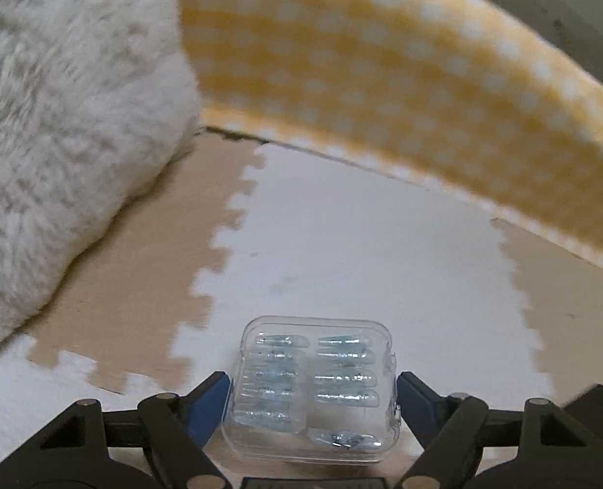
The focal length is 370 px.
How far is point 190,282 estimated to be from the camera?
0.776ft

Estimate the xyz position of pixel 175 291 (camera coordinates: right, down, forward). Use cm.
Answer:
(-8.3, 2.9, 22.9)

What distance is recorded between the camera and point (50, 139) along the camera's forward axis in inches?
6.20

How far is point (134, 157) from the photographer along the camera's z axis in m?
0.223

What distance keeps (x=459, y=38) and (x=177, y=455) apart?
1.136ft

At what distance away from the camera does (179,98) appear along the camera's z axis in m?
0.267

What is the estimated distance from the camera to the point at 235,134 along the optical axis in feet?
1.291

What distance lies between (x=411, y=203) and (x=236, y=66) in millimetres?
233

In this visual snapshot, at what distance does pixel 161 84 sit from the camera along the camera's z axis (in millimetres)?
238

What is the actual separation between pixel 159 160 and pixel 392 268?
0.673ft

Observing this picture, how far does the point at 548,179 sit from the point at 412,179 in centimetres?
16.8

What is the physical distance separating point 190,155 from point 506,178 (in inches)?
13.78

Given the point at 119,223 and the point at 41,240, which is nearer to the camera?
the point at 41,240

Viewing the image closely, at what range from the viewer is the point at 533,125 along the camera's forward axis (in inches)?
11.98

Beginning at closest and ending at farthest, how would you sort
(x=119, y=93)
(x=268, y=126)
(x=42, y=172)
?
(x=42, y=172) < (x=119, y=93) < (x=268, y=126)

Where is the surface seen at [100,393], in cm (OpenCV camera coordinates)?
(-11.2, 7.9, 16.7)

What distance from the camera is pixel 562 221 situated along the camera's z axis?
0.399 m

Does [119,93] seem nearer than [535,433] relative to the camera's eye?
No

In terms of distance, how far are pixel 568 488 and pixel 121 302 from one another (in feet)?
0.779

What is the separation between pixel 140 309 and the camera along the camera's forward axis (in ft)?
0.696

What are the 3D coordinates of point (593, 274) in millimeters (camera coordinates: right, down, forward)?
(418, 28, 398)

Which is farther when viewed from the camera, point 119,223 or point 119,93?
point 119,223

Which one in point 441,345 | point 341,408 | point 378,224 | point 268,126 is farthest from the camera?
point 268,126
